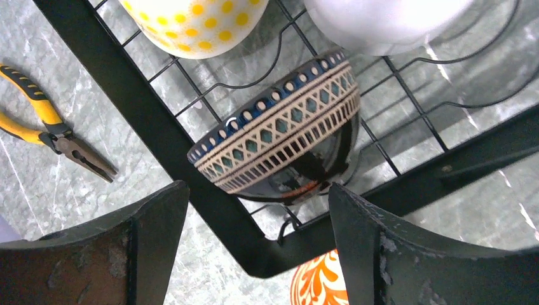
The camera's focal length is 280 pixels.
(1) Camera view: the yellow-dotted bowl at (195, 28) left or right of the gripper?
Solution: Left
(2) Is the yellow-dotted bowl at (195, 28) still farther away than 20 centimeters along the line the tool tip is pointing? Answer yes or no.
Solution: No
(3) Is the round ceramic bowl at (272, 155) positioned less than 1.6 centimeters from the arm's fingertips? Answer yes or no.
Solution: No
